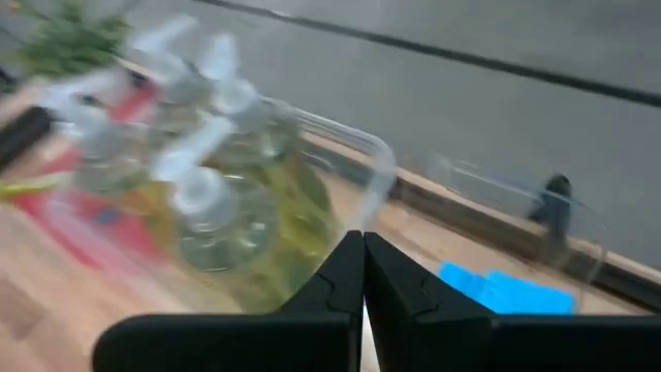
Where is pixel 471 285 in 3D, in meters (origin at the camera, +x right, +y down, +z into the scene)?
(0.128, 0.087, 0.300)

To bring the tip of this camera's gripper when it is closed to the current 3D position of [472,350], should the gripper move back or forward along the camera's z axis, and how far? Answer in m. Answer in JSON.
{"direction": "back", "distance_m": 0.070}

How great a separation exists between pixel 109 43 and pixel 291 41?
5.994 feet

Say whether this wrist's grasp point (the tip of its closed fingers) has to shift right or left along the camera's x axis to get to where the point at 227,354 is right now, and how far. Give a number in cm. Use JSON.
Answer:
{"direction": "left", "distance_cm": 2.2}

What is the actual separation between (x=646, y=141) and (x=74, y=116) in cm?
178.3

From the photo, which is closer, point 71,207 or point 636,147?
point 71,207

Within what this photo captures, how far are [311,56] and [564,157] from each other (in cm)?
144.6

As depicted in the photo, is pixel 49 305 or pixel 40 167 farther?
pixel 40 167

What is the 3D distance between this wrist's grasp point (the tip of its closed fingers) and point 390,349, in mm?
40

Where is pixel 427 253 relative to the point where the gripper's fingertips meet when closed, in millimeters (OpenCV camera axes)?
(97, 53, 261)

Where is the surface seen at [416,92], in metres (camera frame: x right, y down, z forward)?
(0.439, -0.491, 1.685)

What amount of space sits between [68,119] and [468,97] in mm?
1673

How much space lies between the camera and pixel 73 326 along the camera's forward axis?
36.3 cm

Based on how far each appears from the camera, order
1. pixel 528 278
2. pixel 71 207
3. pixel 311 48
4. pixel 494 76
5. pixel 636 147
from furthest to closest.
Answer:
pixel 311 48, pixel 494 76, pixel 636 147, pixel 71 207, pixel 528 278

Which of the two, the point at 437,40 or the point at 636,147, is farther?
the point at 437,40

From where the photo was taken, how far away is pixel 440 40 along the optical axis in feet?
6.13

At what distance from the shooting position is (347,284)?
68mm

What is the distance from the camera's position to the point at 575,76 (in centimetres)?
152.4

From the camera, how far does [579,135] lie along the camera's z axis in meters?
1.37

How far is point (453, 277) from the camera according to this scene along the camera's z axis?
30.9 cm

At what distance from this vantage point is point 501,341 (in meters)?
0.04

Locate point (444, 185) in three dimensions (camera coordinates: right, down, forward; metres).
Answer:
(0.137, -0.005, 0.399)

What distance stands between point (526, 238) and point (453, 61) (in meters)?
1.65

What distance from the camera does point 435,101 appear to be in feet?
5.35

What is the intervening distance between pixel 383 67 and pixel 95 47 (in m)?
1.57

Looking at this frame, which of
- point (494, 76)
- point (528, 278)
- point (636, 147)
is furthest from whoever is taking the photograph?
point (494, 76)

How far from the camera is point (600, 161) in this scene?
4.228ft
